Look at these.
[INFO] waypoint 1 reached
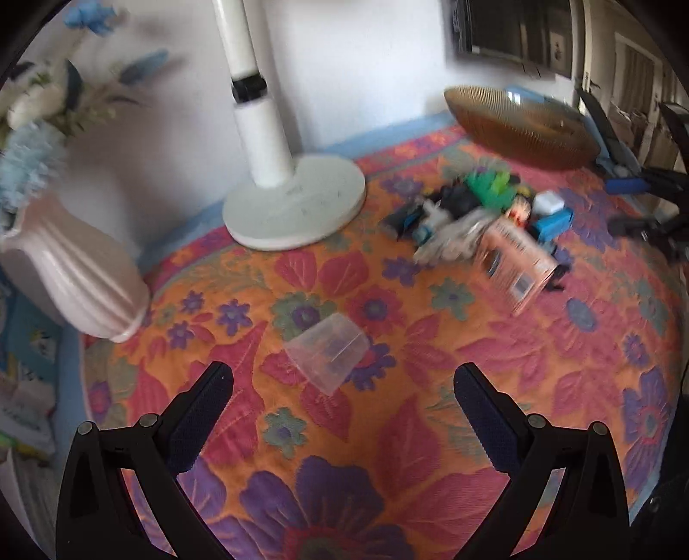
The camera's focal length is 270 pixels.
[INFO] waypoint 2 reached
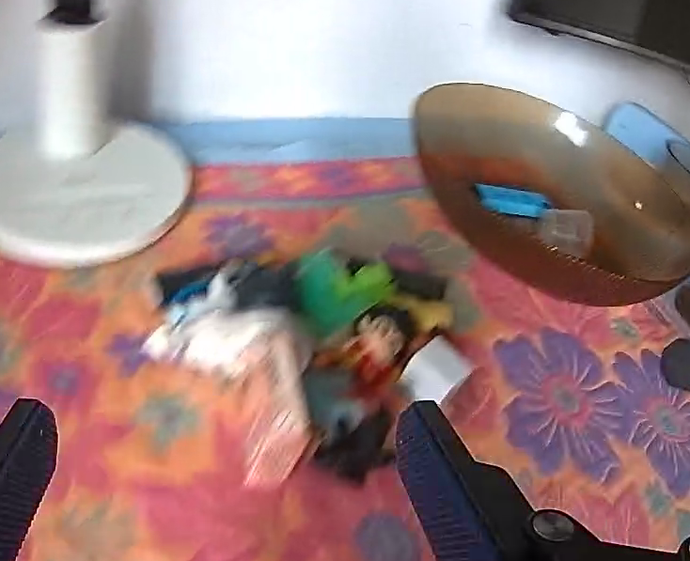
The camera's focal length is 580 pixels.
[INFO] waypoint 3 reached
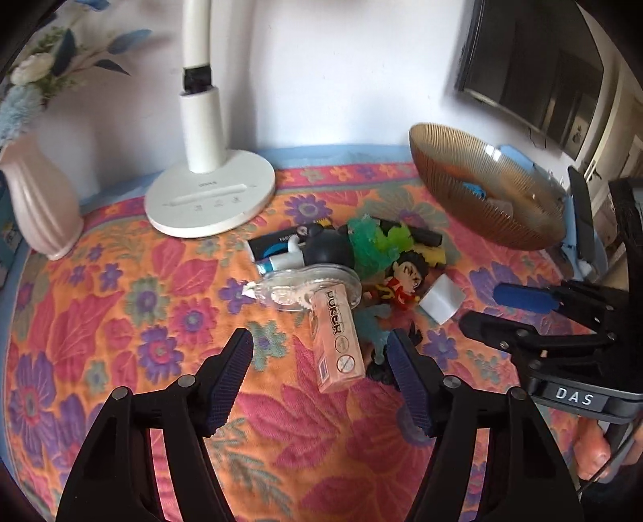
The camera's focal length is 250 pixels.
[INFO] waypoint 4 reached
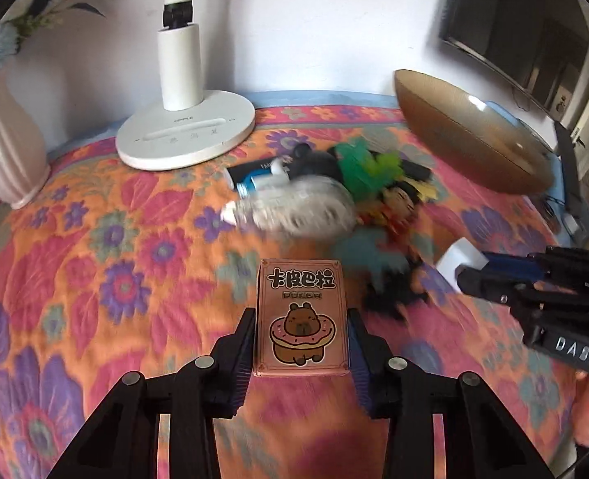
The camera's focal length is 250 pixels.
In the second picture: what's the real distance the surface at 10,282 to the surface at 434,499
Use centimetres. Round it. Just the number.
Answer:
29
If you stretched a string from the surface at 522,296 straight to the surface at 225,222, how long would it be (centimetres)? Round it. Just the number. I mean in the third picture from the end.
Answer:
22
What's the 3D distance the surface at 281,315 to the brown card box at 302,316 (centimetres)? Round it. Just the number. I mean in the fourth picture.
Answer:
1
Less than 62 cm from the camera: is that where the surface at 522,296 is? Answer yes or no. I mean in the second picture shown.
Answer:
yes
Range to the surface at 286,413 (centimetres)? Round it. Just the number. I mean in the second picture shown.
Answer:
23
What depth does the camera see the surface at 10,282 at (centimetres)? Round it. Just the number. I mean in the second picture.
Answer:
29
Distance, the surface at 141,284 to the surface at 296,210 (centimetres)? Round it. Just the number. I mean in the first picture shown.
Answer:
17
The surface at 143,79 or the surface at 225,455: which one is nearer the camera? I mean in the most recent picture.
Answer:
surface at 225,455
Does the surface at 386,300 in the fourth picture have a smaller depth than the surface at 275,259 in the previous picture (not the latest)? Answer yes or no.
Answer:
yes
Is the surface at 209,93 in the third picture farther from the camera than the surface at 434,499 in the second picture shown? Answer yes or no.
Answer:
yes
